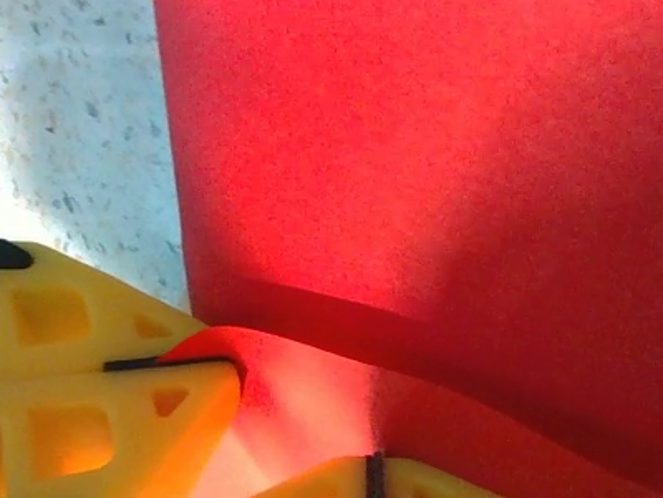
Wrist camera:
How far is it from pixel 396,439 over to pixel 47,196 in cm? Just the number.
10.5
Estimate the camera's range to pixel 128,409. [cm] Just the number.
9.2
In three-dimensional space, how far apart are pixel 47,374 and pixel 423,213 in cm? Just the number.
5.6
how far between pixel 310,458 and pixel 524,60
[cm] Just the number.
6.8
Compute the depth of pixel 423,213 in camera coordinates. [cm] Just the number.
7.9
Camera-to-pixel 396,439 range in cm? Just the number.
8.9
